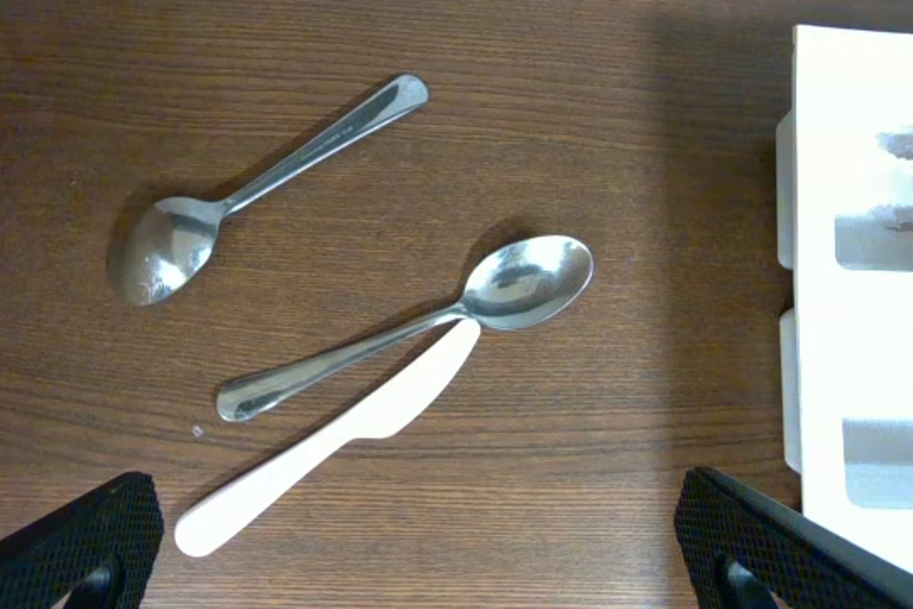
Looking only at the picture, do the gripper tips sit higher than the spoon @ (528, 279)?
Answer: No.
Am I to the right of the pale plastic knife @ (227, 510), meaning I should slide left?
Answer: Yes.
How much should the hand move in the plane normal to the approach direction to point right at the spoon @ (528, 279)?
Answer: Right: 5.3 centimeters; down: 3.8 centimeters.
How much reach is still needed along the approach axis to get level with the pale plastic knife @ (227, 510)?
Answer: Roughly 12.2 centimeters.
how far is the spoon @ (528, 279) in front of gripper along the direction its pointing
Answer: Roughly 18.5 centimeters.
